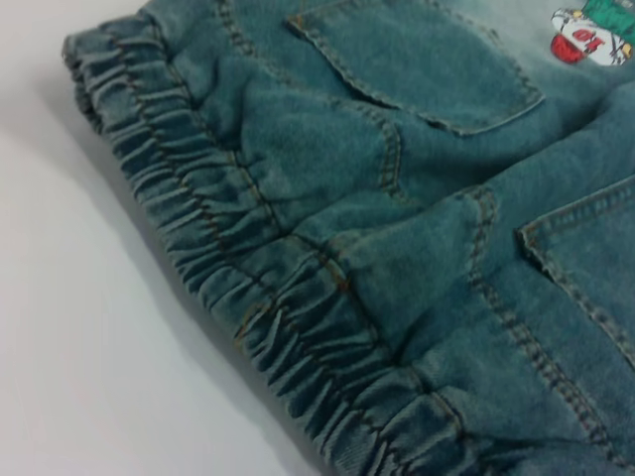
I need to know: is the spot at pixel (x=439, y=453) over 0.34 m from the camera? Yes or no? no
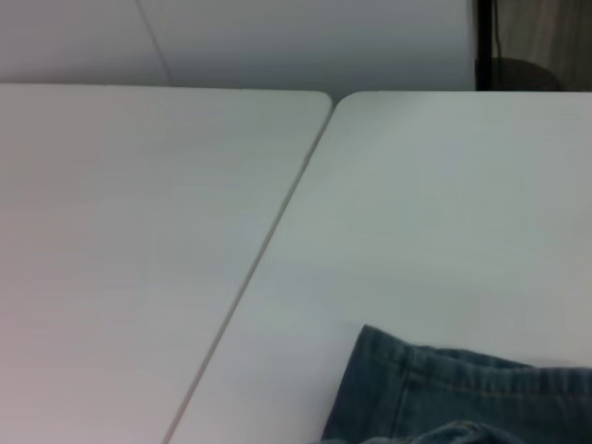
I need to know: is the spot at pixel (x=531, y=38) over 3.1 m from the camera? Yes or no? no
